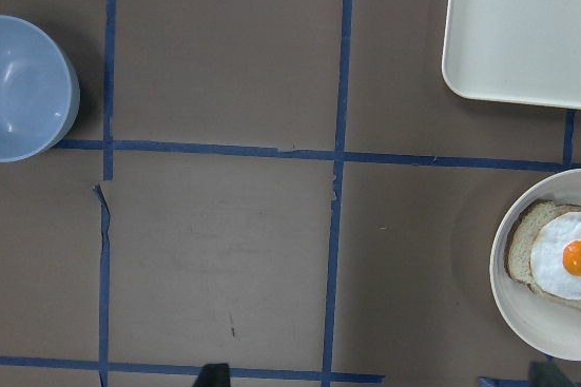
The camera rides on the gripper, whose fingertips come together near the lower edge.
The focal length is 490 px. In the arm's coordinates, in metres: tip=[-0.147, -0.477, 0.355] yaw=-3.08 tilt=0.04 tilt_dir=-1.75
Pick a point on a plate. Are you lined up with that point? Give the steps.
Plate: pixel (562, 332)
Where the gripper would land: (345, 231)
Error right in the picture ≈ 0.231 m
Error up in the picture ≈ -0.110 m
Picture right, in the arm's axes = (cos(yaw), sin(yaw)) = (cos(-3.08), sin(-3.08)) = (-0.998, -0.062)
Picture up, in the arm's axes = (-sin(yaw), cos(yaw)) = (0.062, -0.998)
Move = error right · picture right + error up · picture up = 0.231 · (-0.998, -0.062) + (-0.110) · (0.062, -0.998) = (-0.237, 0.095) m
New position = tip + move = (-0.147, -0.477) + (-0.237, 0.095) = (-0.384, -0.382) m
Distance to move = √((-0.237)² + 0.095²) = 0.255 m
Lined up (within 0.02 m)? 0.255 ≥ 0.02, so no
